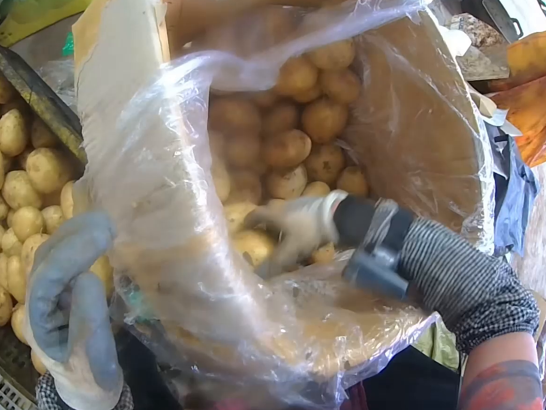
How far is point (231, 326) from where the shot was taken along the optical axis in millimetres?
208

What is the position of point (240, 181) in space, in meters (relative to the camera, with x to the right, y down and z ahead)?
(-0.056, -0.041, 0.501)

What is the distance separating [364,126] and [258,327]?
390 mm

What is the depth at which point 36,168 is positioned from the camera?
0.331 metres

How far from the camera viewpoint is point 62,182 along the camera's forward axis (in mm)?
360

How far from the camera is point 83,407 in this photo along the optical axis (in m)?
0.138

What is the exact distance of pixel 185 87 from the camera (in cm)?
19.3

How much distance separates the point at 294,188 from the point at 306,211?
0.214m

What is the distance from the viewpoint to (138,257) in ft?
0.770

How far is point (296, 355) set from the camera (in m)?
0.224

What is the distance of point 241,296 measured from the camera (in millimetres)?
209

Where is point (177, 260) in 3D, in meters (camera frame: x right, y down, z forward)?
(-0.073, 0.043, 0.210)

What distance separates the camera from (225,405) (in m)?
0.361

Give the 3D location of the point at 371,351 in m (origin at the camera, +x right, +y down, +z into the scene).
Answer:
(0.101, 0.145, 0.250)

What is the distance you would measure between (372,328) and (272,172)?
35.2 centimetres
